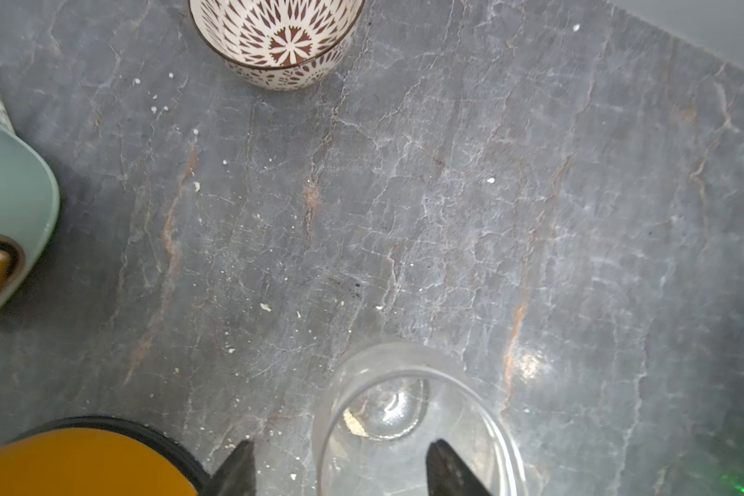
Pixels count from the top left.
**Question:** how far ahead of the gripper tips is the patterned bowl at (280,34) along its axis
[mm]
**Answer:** 234 mm

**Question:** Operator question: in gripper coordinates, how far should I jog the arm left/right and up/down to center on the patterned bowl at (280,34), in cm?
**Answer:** Left by 4.7 cm, up by 13.3 cm

